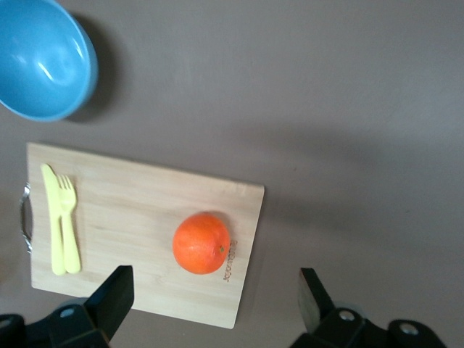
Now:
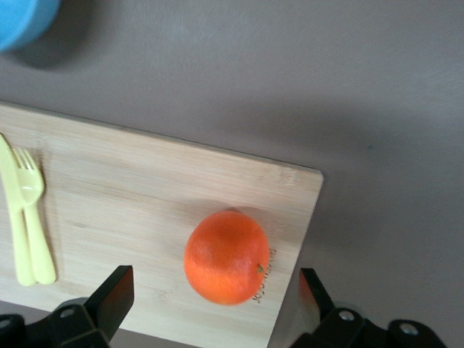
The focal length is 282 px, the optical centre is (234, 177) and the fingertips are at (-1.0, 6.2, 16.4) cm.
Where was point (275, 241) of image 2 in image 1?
[236, 235]
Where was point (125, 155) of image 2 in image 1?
[133, 178]
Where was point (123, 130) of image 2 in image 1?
[132, 161]
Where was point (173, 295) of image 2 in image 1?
[166, 278]
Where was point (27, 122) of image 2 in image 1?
[67, 158]
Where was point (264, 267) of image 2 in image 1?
[226, 249]
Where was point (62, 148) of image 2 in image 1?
[90, 174]
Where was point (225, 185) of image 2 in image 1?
[200, 196]
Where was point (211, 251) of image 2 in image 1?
[189, 237]
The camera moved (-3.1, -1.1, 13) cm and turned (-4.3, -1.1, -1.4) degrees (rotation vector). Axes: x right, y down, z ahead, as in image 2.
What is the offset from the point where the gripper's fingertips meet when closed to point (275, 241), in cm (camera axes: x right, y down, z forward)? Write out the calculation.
Match in image 1: (236, 235)
Lens distortion: small
Corrected for the turn = (236, 235) rotated by (4.3, 1.1, 1.4) degrees = (240, 213)
Disparity in x = 240 - 275 = -35 px
Pixels from centre = 240 - 234 = 6 px
Depth = (focal length × move right - pixels from centre × move ahead) / disparity = (282 × (-3.1) - 6 × 13) / (-35) = (-874.2 - 78) / (-35) = -952.2 / (-35) = 27.2 cm
Right of the camera = (x - centre x) × depth / focal length = (275 - 234) × 27.2 / 282 = 4.0 cm
Down from the camera = (y - centre y) × depth / focal length = (241 - 177) × 27.2 / 282 = 6.2 cm
From the fingertips = (right, down, depth) - fingertips = (4.0, 6.2, 27.2) - (-1.0, 6.2, 16.4) = (5.0, 0.0, 10.8) cm
Between the fingers? no
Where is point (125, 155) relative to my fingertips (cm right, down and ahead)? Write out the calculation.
Match in image 1: (133, 178)
Lens distortion: small
Corrected for the turn = (133, 178) rotated by (4.3, 1.1, 1.4) degrees = (139, 154)
Disparity in x = 139 - 125 = 14 px
Pixels from centre = 139 - 234 = -95 px
Depth = (focal length × move right - pixels from centre × move ahead) / disparity = (282 × (-3.1) - (-95) × 13) / 14 = (-874.2 - (-1235)) / 14 = 360.8 / 14 = 25.8 cm
Right of the camera = (x - centre x) × depth / focal length = (125 - 234) × 25.8 / 282 = -10.0 cm
Down from the camera = (y - centre y) × depth / focal length = (155 - 177) × 25.8 / 282 = -2.0 cm
From the fingertips = (right, down, depth) - fingertips = (-10.0, -2.0, 25.8) - (-1.0, 6.2, 16.4) = (-9.0, -8.2, 9.4) cm
Between the fingers? no
